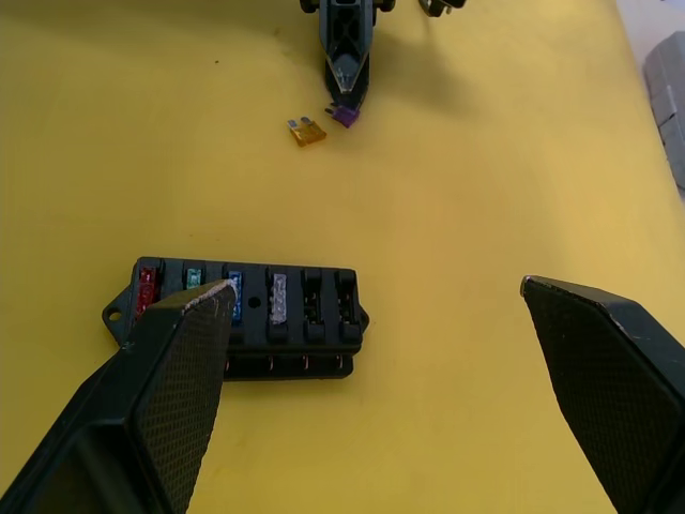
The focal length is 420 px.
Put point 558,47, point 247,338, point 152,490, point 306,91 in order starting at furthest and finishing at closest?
point 558,47
point 306,91
point 247,338
point 152,490

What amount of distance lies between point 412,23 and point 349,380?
0.872 ft

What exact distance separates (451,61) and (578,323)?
0.276 metres

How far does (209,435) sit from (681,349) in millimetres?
86

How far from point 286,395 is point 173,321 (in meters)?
0.112

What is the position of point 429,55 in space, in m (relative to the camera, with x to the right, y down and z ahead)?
(0.064, -0.144, 0.299)

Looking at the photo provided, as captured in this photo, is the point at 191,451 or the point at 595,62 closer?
the point at 191,451

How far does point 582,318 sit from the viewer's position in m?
0.078

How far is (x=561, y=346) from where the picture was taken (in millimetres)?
86

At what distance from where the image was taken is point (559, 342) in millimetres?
87

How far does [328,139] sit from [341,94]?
0.112 ft

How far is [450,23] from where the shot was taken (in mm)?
326

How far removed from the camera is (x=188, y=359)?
73 millimetres

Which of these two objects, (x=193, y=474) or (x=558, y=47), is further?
(x=558, y=47)

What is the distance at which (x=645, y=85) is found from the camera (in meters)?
0.399

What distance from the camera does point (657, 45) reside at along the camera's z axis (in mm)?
406

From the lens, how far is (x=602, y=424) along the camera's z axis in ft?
0.238

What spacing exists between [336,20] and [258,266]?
0.167m

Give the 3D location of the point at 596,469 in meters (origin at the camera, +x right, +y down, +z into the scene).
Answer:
(0.047, 0.039, 0.075)

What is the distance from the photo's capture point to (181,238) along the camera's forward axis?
18.7 centimetres

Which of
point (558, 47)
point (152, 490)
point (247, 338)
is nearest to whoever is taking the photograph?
point (152, 490)

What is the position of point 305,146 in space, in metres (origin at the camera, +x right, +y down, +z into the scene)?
(-0.020, -0.060, 0.230)
